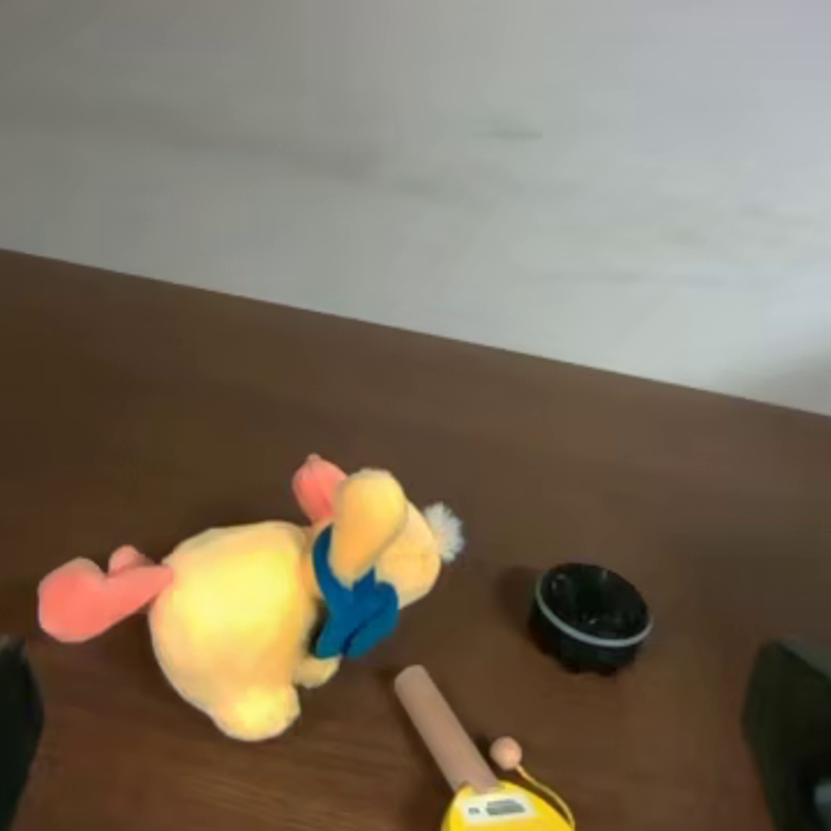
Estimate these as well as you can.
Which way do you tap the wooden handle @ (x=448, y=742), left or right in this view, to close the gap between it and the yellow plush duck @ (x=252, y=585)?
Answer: left
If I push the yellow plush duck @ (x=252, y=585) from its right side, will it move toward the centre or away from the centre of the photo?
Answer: away from the centre
